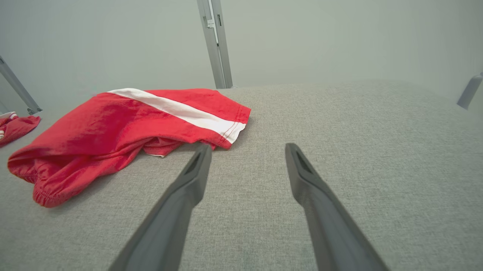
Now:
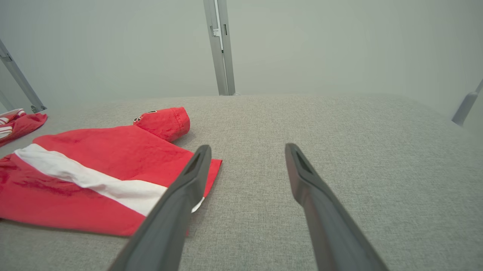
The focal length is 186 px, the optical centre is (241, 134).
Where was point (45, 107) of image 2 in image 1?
[41, 109]
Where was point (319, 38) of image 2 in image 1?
[317, 24]
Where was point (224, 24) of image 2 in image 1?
[218, 14]
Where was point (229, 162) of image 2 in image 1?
[227, 157]
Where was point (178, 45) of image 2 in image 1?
[171, 39]
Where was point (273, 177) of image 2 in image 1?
[273, 171]
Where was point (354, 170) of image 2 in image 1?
[358, 161]
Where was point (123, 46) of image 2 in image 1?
[115, 43]
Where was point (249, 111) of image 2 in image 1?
[246, 103]
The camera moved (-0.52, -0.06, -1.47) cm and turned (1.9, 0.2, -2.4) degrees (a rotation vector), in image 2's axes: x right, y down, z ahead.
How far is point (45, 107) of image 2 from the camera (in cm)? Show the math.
In image 1: (41, 109)
Lens distortion: too large to triangulate
Estimated depth ≈ 93.4 cm
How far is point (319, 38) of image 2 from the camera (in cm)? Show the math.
In image 1: (317, 24)
Lens distortion: small
Without the rotation = (317, 24) rotated by (-1.9, -0.2, 2.4) degrees = (319, 35)
Disparity in y = 35 − 38 = -3 px, too small to triangulate
Estimated depth ≈ 65.5 cm
